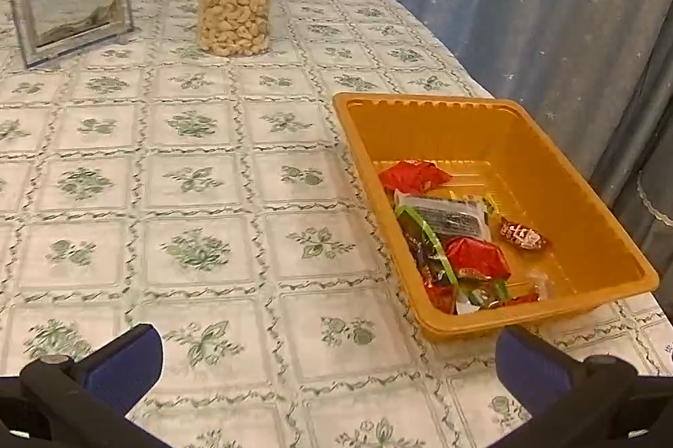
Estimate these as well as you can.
### What gripper opening do I need for the red candy wrapper at pixel [473, 258], in mm? Use a full sentence.
From the image, the width of the red candy wrapper at pixel [473, 258] is estimated at 33 mm.

### Depth check: which is nearer the camera, the orange tray at pixel [497, 154] or the red candy wrapper at pixel [473, 258]? Use a full sentence.
Comparing how far the orange tray at pixel [497, 154] and the red candy wrapper at pixel [473, 258] are from the camera, the nearer is the red candy wrapper.

